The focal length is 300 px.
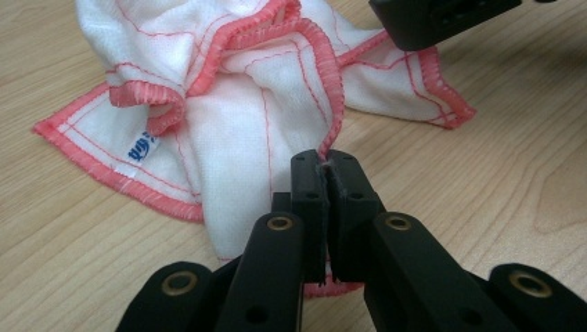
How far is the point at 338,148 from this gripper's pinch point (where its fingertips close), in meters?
0.026

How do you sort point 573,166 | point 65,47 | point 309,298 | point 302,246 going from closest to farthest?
point 302,246
point 309,298
point 573,166
point 65,47

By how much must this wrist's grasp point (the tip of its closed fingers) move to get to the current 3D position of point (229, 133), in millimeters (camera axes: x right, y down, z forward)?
(-34, -20, 2)

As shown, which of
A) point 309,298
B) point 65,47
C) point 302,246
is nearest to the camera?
point 302,246

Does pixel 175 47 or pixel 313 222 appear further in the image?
pixel 175 47

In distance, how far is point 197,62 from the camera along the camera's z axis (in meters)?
0.121

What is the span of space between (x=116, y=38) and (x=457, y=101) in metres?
0.125

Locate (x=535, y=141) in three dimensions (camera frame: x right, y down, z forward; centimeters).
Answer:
(10.3, -1.1, 12.7)

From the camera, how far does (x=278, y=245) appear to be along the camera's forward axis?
0.064 meters

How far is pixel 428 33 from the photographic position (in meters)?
0.099

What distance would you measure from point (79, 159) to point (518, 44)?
0.734 feet

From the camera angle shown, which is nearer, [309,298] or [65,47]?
[309,298]

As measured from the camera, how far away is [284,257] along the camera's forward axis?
2.39 inches

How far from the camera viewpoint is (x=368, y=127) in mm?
136

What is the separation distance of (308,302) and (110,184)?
96mm

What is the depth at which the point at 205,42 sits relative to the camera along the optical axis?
0.118 m

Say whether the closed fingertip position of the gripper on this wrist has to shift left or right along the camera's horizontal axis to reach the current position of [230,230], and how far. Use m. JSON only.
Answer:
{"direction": "left", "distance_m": 0.029}

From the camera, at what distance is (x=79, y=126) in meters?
0.141

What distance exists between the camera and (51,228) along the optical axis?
0.400ft

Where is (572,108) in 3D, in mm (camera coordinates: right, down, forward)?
(125, -26, 134)

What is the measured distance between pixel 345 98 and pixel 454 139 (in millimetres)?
51

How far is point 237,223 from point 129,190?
63 millimetres

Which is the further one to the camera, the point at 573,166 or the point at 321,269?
the point at 573,166

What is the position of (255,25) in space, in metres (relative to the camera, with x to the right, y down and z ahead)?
(-0.015, -0.056, 0.118)

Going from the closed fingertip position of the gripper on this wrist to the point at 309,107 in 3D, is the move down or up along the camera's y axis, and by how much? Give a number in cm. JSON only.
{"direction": "up", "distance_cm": 2.8}

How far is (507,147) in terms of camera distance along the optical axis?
0.127 meters

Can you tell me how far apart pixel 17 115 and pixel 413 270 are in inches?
7.76
